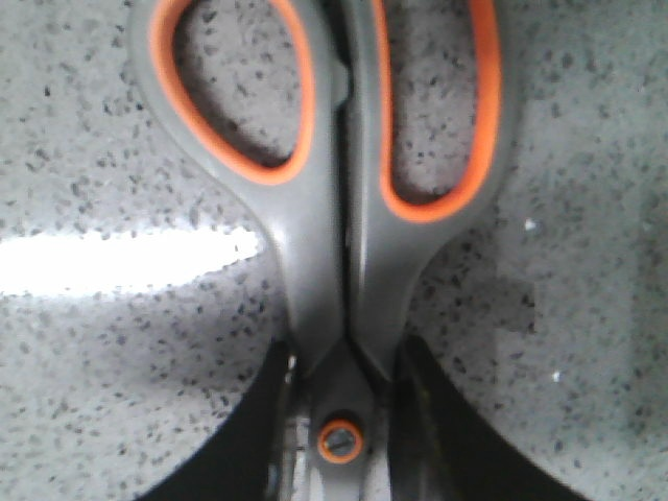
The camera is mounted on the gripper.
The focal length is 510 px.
Query: I want to know how far the spot at pixel <641, 249> is from the camera. Answer in a sentence.
Result: Relative to the camera, the spot at pixel <641, 249> sits at a depth of 122mm.
Query: how far between the spot at pixel <622, 388> and the spot at pixel <398, 374>
Answer in a sentence.
Result: Measured in 3D, the distance from the spot at pixel <622, 388> to the spot at pixel <398, 374> is 65mm.
Query: Give me the range from the camera to the spot at pixel <491, 260>. Answer in a sentence.
Result: From where the picture was taken, the spot at pixel <491, 260> is about 121mm away.
